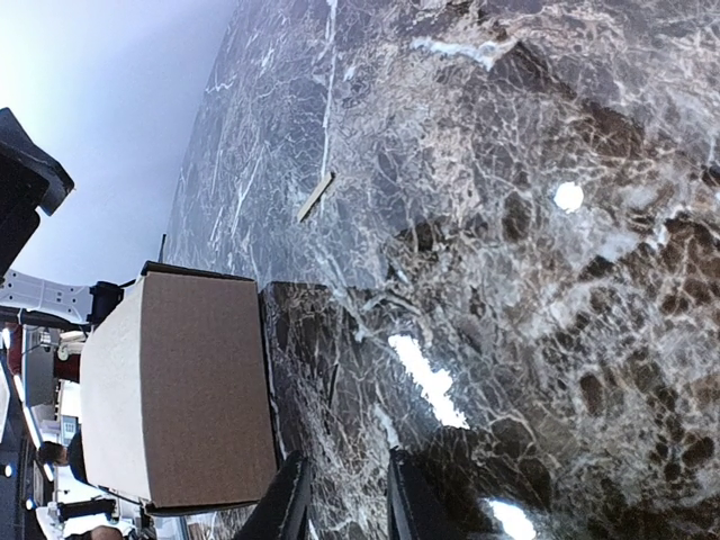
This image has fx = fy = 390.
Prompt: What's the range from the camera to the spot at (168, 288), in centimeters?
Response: ~16.7 centimeters.

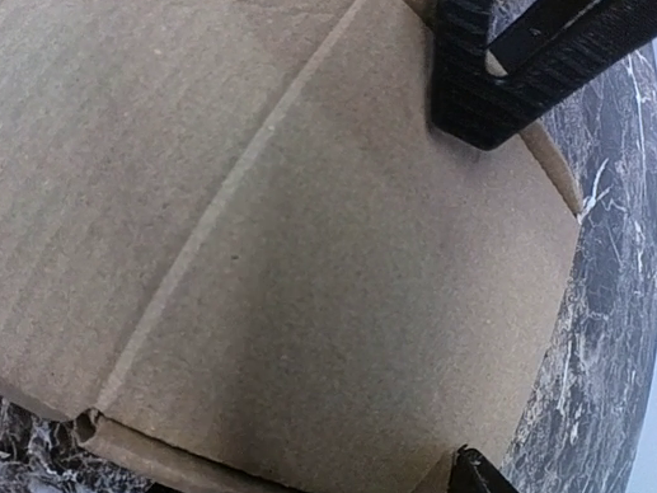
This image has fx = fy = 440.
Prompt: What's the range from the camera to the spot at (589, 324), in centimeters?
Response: ~24.4 centimeters.

